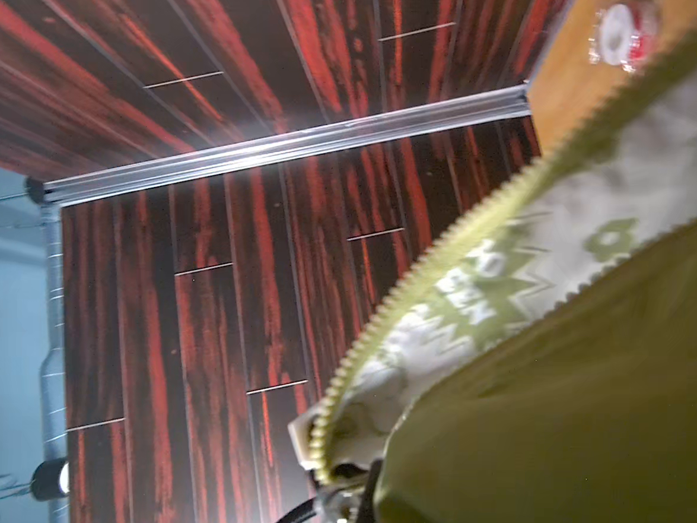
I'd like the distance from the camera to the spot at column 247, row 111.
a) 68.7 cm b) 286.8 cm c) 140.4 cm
a) 68.7 cm

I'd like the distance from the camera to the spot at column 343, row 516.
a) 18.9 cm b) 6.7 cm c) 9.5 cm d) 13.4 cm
d) 13.4 cm

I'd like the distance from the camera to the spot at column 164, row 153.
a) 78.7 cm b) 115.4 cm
a) 78.7 cm

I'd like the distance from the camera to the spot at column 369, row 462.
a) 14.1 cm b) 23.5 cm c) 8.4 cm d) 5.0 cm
a) 14.1 cm

